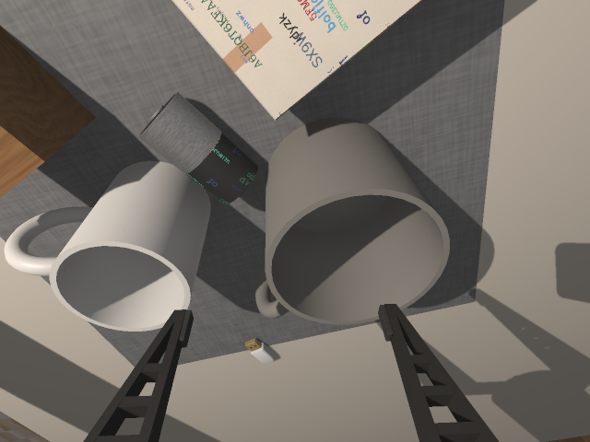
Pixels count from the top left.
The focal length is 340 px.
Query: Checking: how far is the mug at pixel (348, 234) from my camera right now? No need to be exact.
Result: 25 cm.
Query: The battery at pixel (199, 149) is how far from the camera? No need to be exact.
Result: 18 cm.
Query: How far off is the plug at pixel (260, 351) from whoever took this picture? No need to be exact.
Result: 34 cm.
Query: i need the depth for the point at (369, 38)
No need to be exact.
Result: 15 cm.
